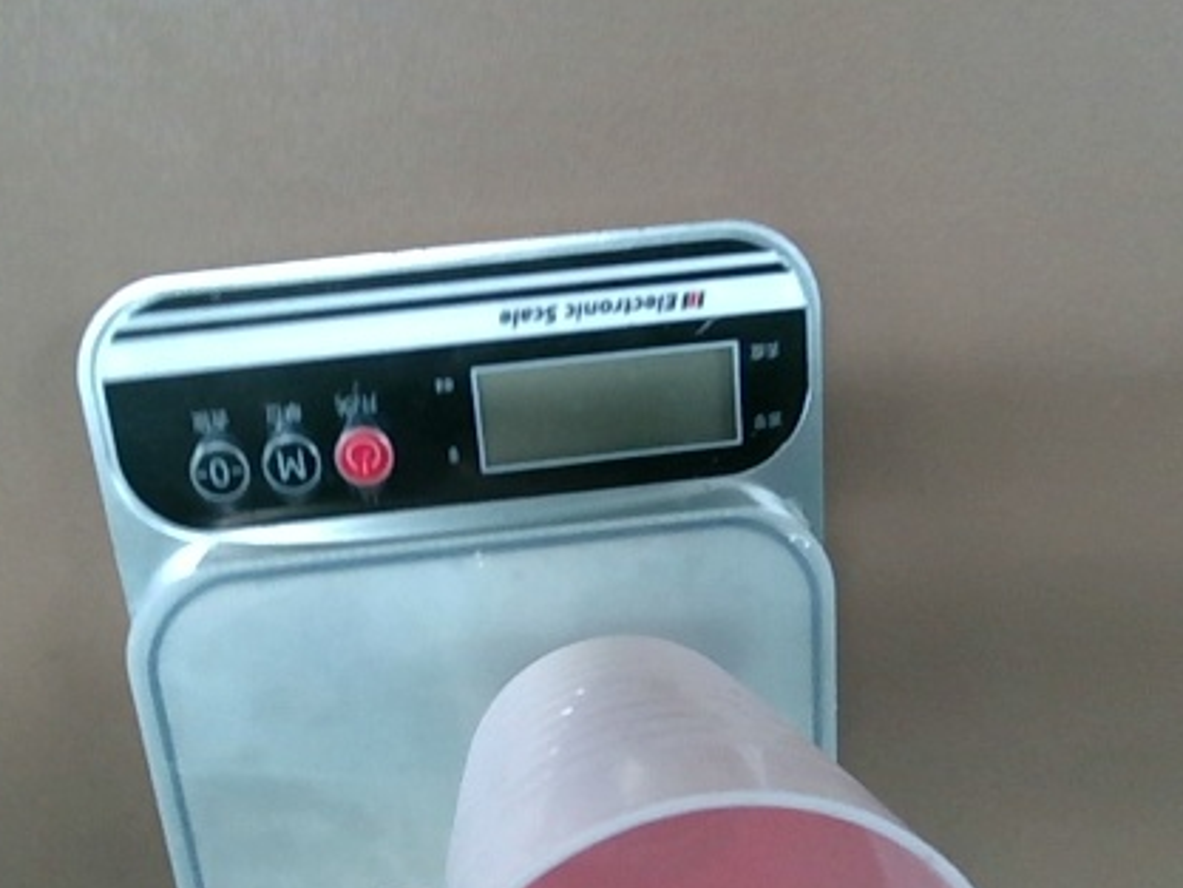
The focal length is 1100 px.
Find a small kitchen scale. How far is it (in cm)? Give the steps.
Location: (398, 478)
Opposite edges: (132, 683), (825, 562)
Span in pixels = √((825 − 132)² + (683 − 562)²) = 703 px
True span ≈ 14.2 cm
Depth = focal length × true span / span in pixels = 1100 × 14.2 / 703 = 22.2 cm
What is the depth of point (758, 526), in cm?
22.1
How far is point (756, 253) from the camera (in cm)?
21.7
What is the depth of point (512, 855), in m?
0.143
